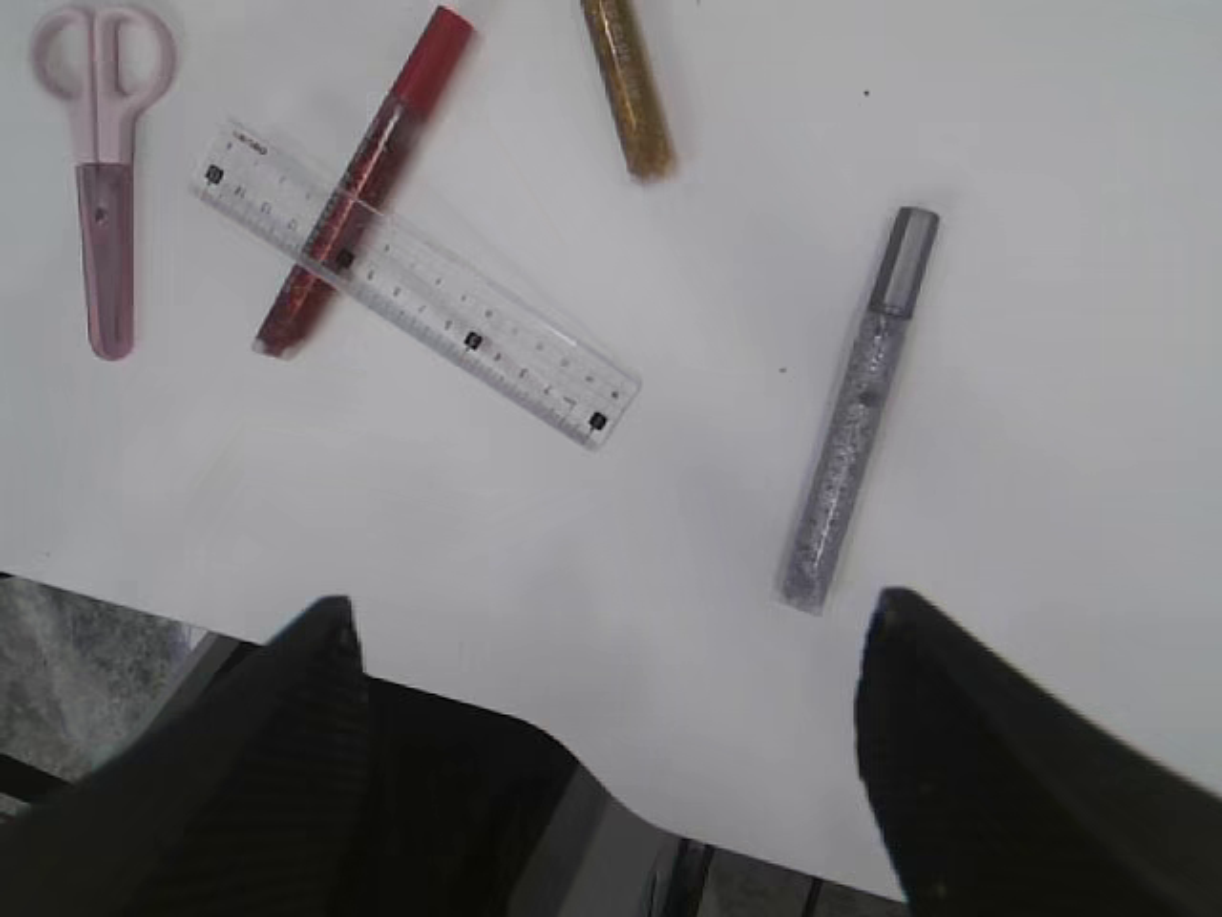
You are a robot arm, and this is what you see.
Prompt: In a mirror-image copy of the picture, is the silver glue at (860, 409) farther left than the gold glue at (629, 86)?
Response: yes

Prompt: Where should a robot be, right or left of the silver glue at (860, 409), to pull it away from the side edge of the picture it's nearest?
Response: left

Prompt: If you listed the objects in the order a Hebrew reader scans a line, which comes last, the red glue at (365, 182) or the gold glue at (629, 86)?
Response: the red glue

